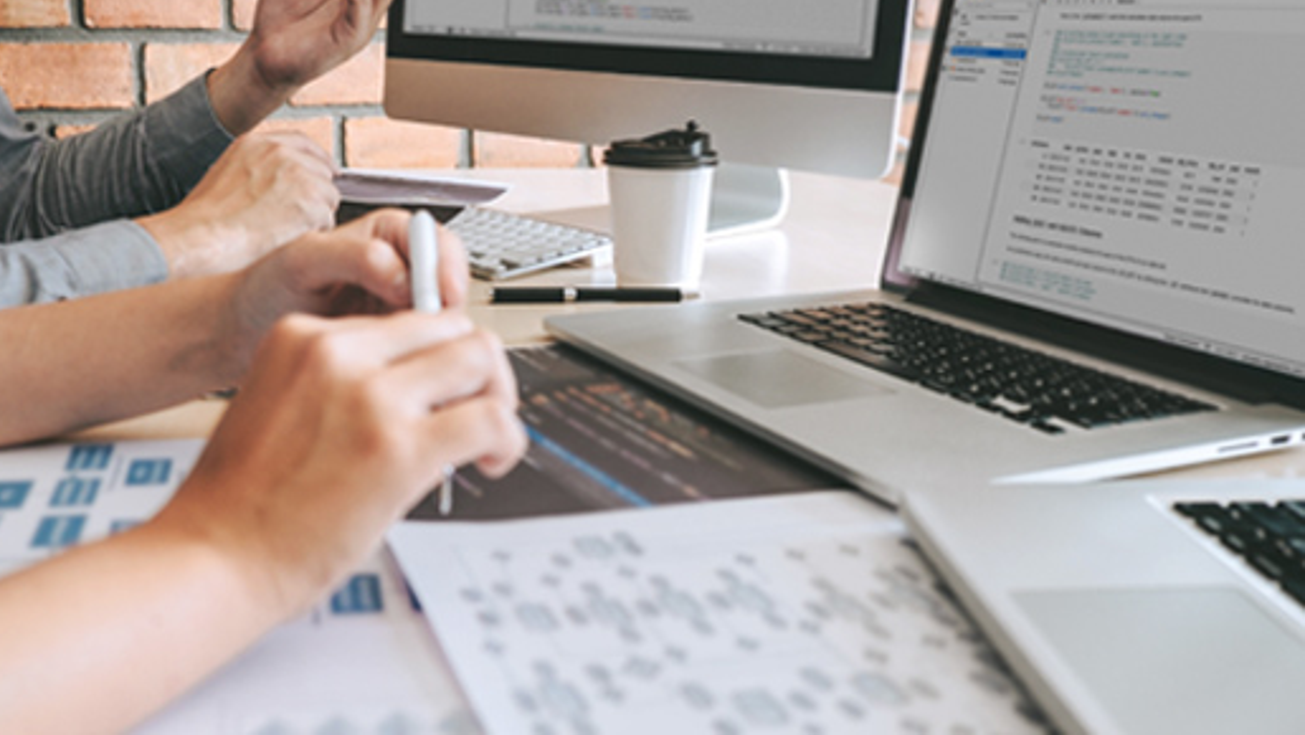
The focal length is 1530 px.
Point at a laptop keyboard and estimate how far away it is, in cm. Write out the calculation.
Pixel: (976, 366)
Endpoints: (743, 315), (1209, 406)
Size in the image = sqrt((1209 - 743)^2 + (406 - 315)^2) = 475 px
Physical size: about 25.1 cm
Distance = focal length * physical size / size in the image = 1530 * 25.1 / 475 = 80.8 cm
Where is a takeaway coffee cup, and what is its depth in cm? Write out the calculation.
Pixel: (660, 206)
Endpoints: (655, 285), (665, 133)
Size in the image = sqrt((665 - 655)^2 + (285 - 133)^2) = 152 px
Physical size: about 9.9 cm
Distance = focal length * physical size / size in the image = 1530 * 9.9 / 152 = 99.7 cm
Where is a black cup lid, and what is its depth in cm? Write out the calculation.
Pixel: (665, 150)
Endpoints: (606, 153), (710, 148)
Size in the image = sqrt((710 - 606)^2 + (153 - 148)^2) = 104 px
Physical size: about 6.8 cm
Distance = focal length * physical size / size in the image = 1530 * 6.8 / 104 = 100.0 cm
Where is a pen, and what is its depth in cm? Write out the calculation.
Pixel: (426, 300)
Endpoints: (421, 209), (449, 513)
Size in the image = sqrt((449 - 421)^2 + (513 - 209)^2) = 305 px
Physical size: about 13.2 cm
Distance = focal length * physical size / size in the image = 1530 * 13.2 / 305 = 66.2 cm
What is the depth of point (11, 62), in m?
1.462
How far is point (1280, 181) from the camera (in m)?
0.759
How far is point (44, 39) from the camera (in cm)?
146.5
